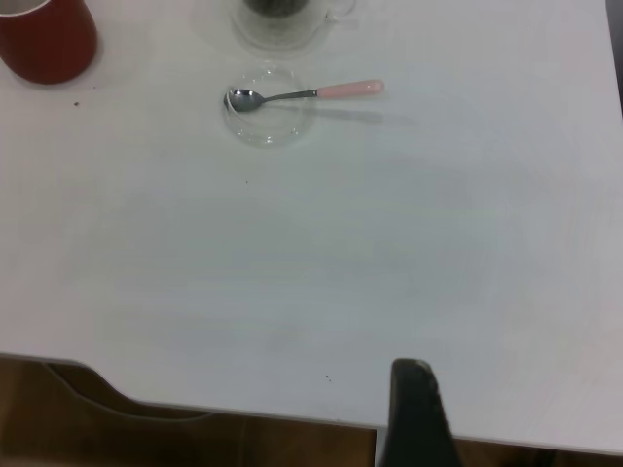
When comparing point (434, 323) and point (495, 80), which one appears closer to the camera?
point (434, 323)

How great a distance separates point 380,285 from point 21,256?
0.302m

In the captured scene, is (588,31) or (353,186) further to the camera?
(588,31)

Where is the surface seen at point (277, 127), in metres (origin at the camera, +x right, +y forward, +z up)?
(-0.027, 0.555, 0.104)

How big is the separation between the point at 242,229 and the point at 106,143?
155mm

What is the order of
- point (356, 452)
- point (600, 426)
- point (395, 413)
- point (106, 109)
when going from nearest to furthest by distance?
point (395, 413)
point (600, 426)
point (106, 109)
point (356, 452)

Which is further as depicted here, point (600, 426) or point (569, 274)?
point (569, 274)

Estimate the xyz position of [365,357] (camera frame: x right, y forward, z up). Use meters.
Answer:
(0.047, 0.469, -0.094)

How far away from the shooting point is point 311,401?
0.455 meters

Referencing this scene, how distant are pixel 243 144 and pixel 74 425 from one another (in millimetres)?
870

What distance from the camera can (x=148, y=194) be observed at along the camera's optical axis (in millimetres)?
527

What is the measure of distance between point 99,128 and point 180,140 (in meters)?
0.077

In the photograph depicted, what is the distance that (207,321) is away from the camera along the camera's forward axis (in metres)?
0.481

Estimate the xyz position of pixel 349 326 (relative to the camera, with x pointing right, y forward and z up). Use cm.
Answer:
(3.5, 47.9, -7.1)

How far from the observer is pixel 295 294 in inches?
19.29

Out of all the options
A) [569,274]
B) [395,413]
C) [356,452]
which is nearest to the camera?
[395,413]

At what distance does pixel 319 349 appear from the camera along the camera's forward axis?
0.471 m

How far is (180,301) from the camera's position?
1.601ft

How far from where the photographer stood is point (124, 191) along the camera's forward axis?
1.734ft

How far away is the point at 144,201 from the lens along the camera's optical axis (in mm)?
524

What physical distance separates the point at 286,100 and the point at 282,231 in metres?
0.137

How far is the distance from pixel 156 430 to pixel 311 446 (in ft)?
0.999

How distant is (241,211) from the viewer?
521mm
